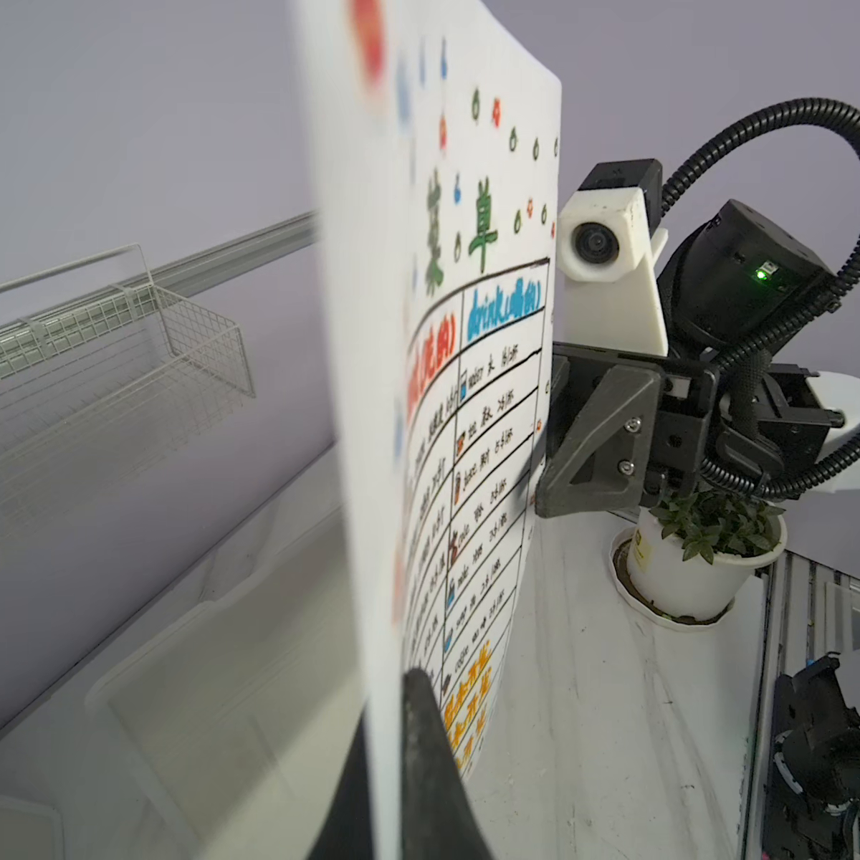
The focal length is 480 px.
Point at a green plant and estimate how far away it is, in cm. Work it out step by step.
Pixel: (716, 521)
Endpoints: (661, 534), (770, 516)
Apparent size = sqrt((770 - 661)^2 + (534 - 516)^2) = 110 px
True size: about 13.0 cm
Distance = focal length * true size / apparent size = 480 * 13.0 / 110 = 56.7 cm
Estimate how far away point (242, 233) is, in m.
0.625
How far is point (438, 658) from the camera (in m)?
0.138
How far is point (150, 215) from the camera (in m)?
0.520
